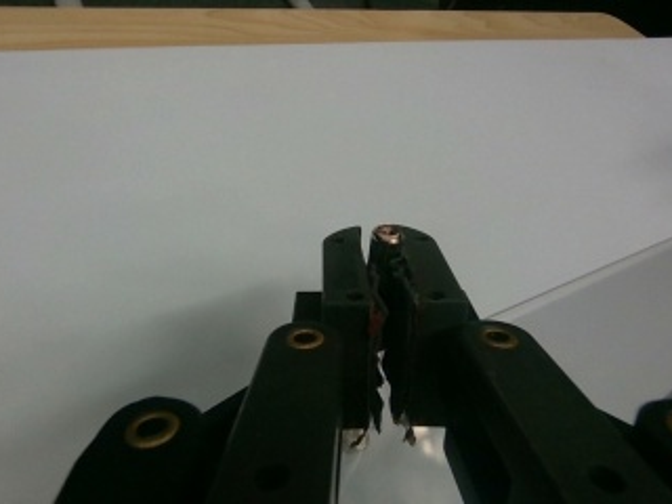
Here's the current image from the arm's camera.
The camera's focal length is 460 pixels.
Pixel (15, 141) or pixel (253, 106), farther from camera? Pixel (253, 106) is further away.
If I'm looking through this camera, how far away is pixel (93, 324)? Close to 0.129 m.
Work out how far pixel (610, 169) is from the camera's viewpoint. Roughly 0.262 m from the viewpoint.
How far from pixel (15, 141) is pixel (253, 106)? Close to 0.096 m.
